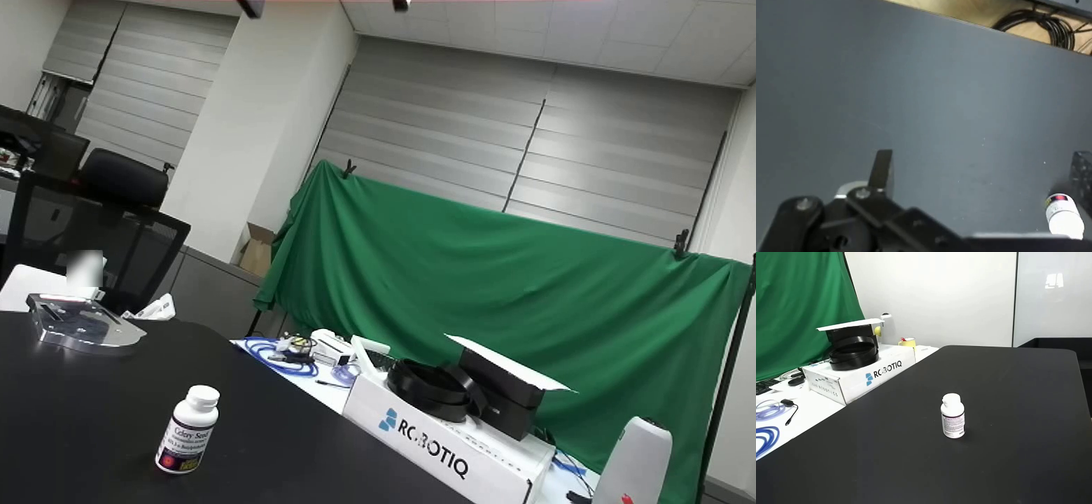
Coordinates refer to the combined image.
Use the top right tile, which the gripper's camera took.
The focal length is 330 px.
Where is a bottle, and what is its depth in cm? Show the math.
Pixel: (1062, 215)
Endpoints: (1046, 218), (1079, 215)
Apparent span = sqrt((1079 - 1046)**2 + (218 - 215)**2) = 33 px
Actual span ~ 6.1 cm
Depth = focal length * actual span / apparent span = 330 * 6.1 / 33 = 61.0 cm
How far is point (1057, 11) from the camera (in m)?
1.235
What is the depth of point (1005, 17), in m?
1.299
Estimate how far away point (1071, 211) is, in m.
0.579
